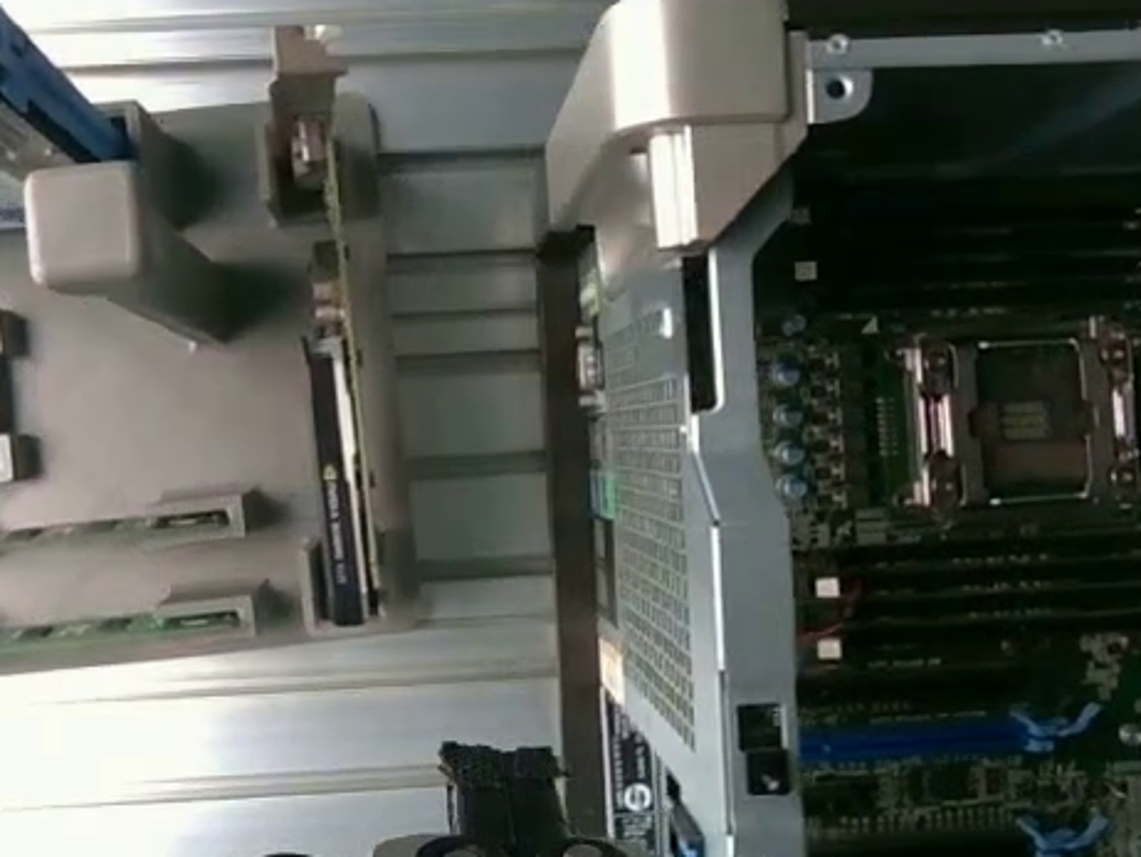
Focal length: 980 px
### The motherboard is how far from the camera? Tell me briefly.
From where the picture was taken, the motherboard is about 368 millimetres away.

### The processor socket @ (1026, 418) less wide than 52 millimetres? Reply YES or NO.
NO

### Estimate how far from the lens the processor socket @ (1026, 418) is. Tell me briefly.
The processor socket @ (1026, 418) sits 368 millimetres from the camera.

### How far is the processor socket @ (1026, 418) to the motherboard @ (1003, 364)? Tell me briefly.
The segment joining the processor socket @ (1026, 418) and the motherboard @ (1003, 364) has a length of 22 millimetres.

